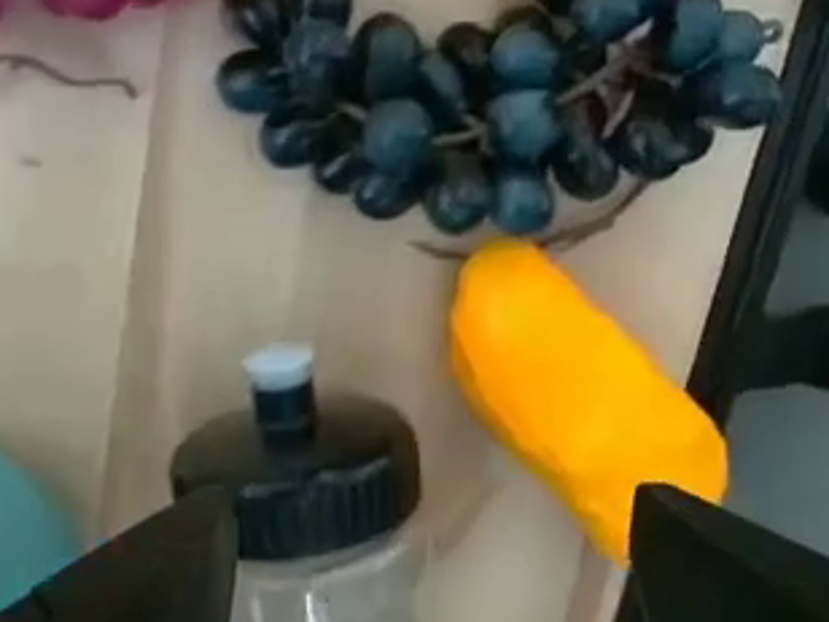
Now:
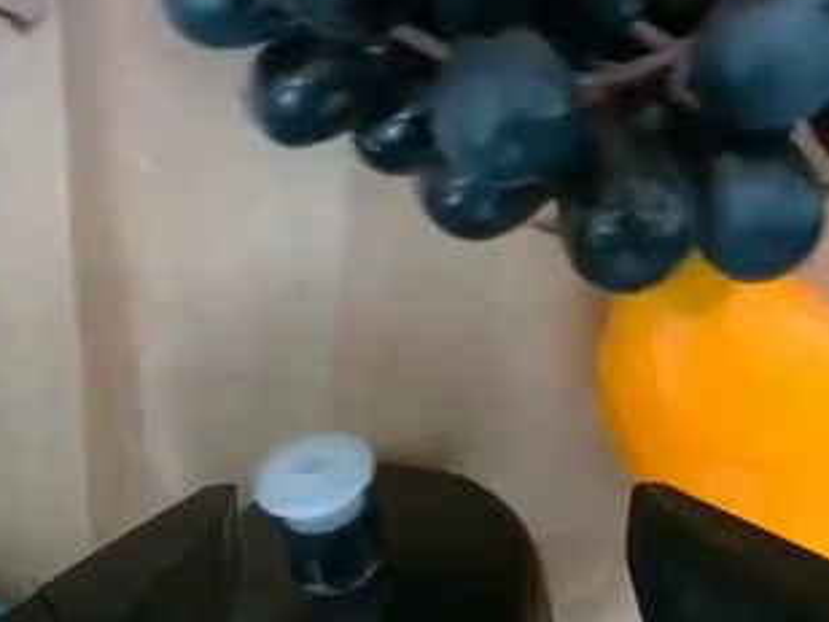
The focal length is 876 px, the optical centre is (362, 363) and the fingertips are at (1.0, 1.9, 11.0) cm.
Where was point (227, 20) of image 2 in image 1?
[255, 94]
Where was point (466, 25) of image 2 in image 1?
[381, 97]
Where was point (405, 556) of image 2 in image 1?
[326, 418]
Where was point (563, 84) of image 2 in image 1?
[427, 125]
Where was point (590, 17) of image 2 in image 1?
[442, 109]
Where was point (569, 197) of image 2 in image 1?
[429, 185]
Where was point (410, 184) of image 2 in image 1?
[343, 200]
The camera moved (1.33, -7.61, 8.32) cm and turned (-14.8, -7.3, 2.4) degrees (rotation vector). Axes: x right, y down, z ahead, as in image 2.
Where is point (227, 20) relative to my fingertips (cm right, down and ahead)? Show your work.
In image 1: (255, 94)
Lens distortion: small
Corrected for the turn = (255, 94) rotated by (14.8, 7.3, -2.4) degrees = (344, -175)
Disparity in y = -175 − 20 = -195 px
Pixels from centre = -175 − 363 = -538 px
Depth = (focal length × move down − pixels from centre × move ahead) / disparity = (876 × (-7.61) − (-538) × 8.32) / (-195) = (-6666.36 − (-4476.16)) / (-195) = -2190.2 / (-195) = 11.2 cm
Right of the camera = (x − centre x) × depth / focal length = (227 − 362) × 11.2 / 876 = -1.7 cm
Down from the camera = (y − centre y) × depth / focal length = (20 − 363) × 11.2 / 876 = -4.4 cm
From the fingertips = (right, down, depth) − fingertips = (-1.7, -4.4, 11.2) − (1.0, 1.9, 11.0) = (-2.7, -6.3, 0.2) cm
Would the fingertips close on that exact spot? no
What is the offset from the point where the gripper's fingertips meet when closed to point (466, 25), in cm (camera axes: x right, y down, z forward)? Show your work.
In image 1: (381, 97)
Lens distortion: small
Corrected for the turn = (381, 97) rotated by (14.8, 7.3, -2.4) degrees = (486, -186)
Disparity in y = -186 − 25 = -211 px
Pixels from centre = -186 − 363 = -549 px
Depth = (focal length × move down − pixels from centre × move ahead) / disparity = (876 × (-7.61) − (-549) × 8.32) / (-211) = (-6666.36 − (-4567.68)) / (-211) = -2098.68 / (-211) = 9.9 cm
Right of the camera = (x − centre x) × depth / focal length = (466 − 362) × 9.9 / 876 = 1.2 cm
Down from the camera = (y − centre y) × depth / focal length = (25 − 363) × 9.9 / 876 = -3.8 cm
From the fingertips = (right, down, depth) − fingertips = (1.2, -3.8, 9.9) − (1.0, 1.9, 11.0) = (0.2, -5.7, -1.1) cm
Would the fingertips close on that exact spot? no
